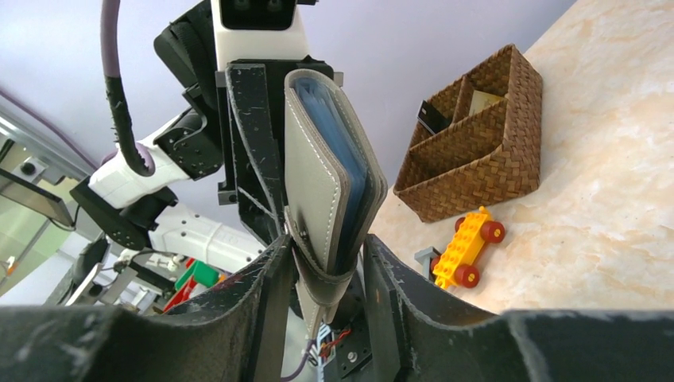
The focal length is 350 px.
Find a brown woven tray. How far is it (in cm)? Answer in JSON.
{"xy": [469, 169], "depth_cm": 43.8}
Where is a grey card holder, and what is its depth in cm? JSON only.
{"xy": [335, 181], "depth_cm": 10.5}
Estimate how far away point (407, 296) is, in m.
0.081
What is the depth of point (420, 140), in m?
0.630
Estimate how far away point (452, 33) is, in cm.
68.9
